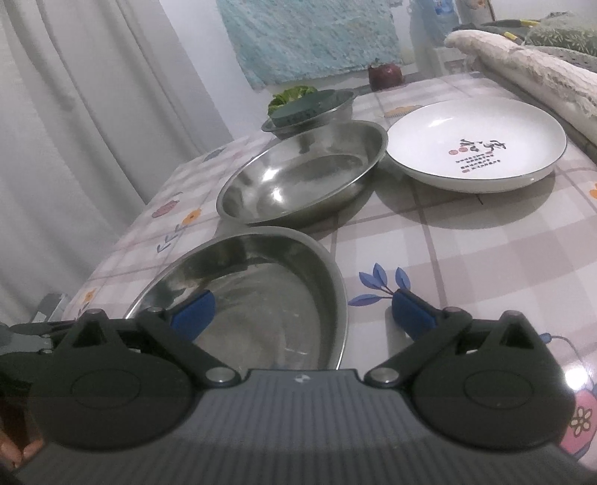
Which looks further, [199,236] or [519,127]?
[199,236]

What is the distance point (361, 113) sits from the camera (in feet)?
1.467

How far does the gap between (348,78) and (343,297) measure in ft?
6.992

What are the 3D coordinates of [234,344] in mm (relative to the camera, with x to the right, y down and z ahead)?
(-48, 81, 178)

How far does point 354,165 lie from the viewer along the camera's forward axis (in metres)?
0.293

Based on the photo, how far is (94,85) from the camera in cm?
105.3

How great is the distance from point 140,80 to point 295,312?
1.877 meters

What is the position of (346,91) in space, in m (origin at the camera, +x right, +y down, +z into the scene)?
(0.071, -0.223, 0.413)

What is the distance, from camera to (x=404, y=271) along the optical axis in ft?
0.563

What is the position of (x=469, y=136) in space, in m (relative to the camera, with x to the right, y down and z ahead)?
(0.175, -0.095, 0.243)

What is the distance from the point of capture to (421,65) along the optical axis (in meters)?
1.674

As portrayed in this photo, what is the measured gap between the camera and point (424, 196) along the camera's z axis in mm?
218

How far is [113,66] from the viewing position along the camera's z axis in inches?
46.35

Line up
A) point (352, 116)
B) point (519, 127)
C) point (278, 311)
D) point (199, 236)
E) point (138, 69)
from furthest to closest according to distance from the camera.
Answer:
point (138, 69) → point (352, 116) → point (199, 236) → point (519, 127) → point (278, 311)

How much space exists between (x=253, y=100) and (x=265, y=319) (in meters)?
2.242

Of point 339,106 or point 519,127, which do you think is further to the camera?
point 339,106

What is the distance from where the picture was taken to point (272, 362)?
15.6 centimetres

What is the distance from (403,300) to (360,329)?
0.046m

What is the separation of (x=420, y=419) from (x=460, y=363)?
20 millimetres

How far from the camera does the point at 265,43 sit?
178.4 cm

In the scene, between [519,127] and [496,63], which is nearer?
[519,127]

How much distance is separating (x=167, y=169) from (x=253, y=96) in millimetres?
1000

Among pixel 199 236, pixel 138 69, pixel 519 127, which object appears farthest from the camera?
pixel 138 69
